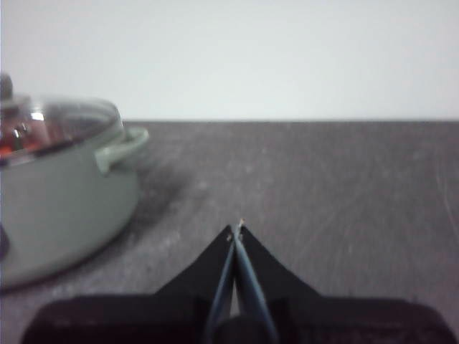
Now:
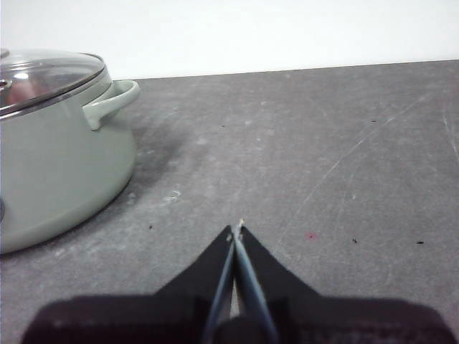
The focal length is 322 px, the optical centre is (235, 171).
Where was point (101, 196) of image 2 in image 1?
[103, 236]
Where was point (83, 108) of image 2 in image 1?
[95, 154]
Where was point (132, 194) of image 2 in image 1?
[132, 235]
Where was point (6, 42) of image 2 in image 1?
[21, 80]
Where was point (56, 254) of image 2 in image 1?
[53, 293]
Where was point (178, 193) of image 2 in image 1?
[178, 237]
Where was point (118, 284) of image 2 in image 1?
hidden
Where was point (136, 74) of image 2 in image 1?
[143, 115]
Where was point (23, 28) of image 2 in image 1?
[40, 68]
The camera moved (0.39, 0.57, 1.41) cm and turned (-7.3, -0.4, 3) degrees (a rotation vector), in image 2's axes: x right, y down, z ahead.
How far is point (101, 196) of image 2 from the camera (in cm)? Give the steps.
Match in image 1: (103, 236)
Lens distortion: small
Corrected for the turn = (103, 236) rotated by (7.3, 0.4, -3) degrees = (110, 201)
Parallax in x = 110 - 101 = 9 px, too small to triangulate
Estimated depth ~ 32.6 cm
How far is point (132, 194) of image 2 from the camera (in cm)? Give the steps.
Match in image 1: (132, 235)
Lens distortion: small
Corrected for the turn = (132, 235) rotated by (7.3, 0.4, -3) degrees = (139, 198)
Parallax in x = 139 - 132 = 7 px, too small to triangulate
Estimated depth ~ 37.8 cm
